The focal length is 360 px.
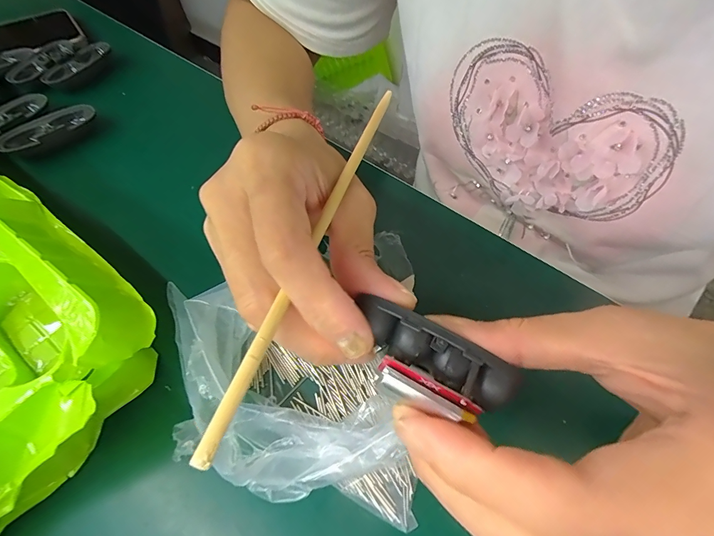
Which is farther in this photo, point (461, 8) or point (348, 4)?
point (348, 4)

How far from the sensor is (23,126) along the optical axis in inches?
10.71

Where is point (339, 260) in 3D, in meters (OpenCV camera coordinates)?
(-0.007, -0.003, 0.139)

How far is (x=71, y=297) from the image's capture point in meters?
0.149

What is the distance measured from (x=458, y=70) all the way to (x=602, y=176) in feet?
0.330

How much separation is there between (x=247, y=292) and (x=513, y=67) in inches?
7.41

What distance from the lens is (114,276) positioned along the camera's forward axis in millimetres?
178

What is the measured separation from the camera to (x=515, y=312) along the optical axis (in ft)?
0.813

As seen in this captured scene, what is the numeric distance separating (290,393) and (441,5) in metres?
0.221

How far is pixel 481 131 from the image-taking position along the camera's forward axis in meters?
0.230

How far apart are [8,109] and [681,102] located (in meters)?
0.436

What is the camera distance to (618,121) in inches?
7.15

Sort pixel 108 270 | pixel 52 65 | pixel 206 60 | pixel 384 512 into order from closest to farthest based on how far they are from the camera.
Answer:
pixel 384 512 → pixel 108 270 → pixel 52 65 → pixel 206 60

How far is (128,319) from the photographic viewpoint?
15.9 cm

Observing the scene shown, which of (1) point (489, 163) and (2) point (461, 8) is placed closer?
(2) point (461, 8)

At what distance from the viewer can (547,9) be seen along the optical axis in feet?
0.552

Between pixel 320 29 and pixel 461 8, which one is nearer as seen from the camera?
pixel 461 8

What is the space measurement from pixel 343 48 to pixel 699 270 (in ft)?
1.111

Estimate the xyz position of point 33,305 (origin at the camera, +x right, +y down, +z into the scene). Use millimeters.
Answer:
(-163, 19, 182)

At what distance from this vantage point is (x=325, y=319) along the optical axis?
11.5 cm

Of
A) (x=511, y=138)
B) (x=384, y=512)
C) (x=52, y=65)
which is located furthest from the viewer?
(x=52, y=65)

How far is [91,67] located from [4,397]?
31.2cm

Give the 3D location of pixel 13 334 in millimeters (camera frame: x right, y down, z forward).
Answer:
(-166, 32, 175)
